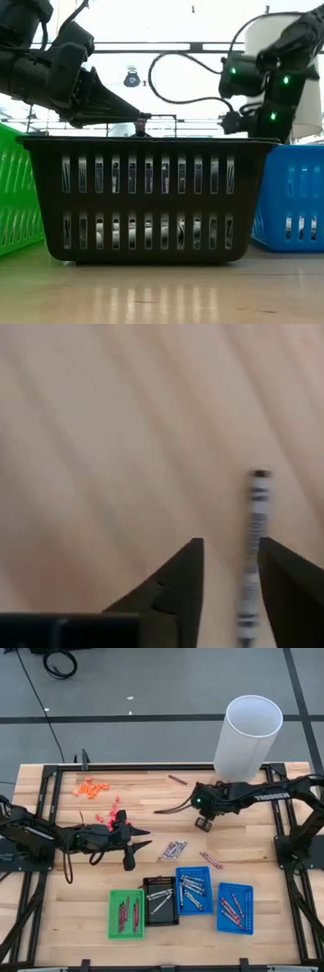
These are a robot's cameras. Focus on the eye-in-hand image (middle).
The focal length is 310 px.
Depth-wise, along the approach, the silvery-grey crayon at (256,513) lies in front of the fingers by 49 millimeters.
